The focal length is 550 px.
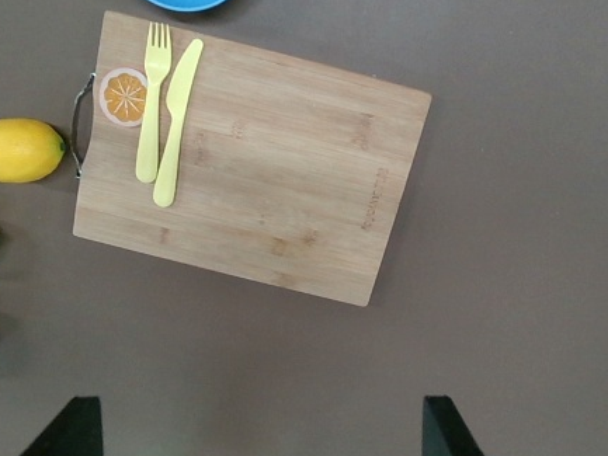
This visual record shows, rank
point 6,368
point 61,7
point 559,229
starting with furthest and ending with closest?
point 6,368 > point 559,229 > point 61,7

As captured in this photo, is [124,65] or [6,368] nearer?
[124,65]

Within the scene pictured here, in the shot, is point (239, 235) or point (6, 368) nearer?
point (239, 235)

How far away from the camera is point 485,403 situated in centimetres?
64.8

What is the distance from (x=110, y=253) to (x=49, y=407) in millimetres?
217

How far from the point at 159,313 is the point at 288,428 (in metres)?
0.21

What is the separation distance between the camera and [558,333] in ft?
2.04

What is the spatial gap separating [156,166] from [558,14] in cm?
42.5

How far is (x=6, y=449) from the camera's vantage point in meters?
0.68

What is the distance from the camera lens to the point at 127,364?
63.7 cm

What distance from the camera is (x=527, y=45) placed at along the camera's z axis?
529mm

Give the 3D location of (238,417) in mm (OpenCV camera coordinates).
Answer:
(-79, 225, 657)

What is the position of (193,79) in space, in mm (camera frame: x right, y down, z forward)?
(-110, -147, 529)

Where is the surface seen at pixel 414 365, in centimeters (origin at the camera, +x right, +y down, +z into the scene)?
(12.7, 15.8, 63.5)

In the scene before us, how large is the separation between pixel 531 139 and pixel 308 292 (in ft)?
0.93

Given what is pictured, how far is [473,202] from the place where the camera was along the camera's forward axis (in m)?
0.58

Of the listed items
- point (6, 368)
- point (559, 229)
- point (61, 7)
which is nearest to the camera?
point (61, 7)

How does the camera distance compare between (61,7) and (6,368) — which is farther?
(6,368)

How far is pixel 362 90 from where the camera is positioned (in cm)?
53.2

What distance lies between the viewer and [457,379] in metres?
0.64

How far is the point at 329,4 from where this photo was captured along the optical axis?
0.52 m

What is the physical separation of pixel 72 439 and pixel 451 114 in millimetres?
495

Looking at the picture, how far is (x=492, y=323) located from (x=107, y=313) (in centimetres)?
43.5
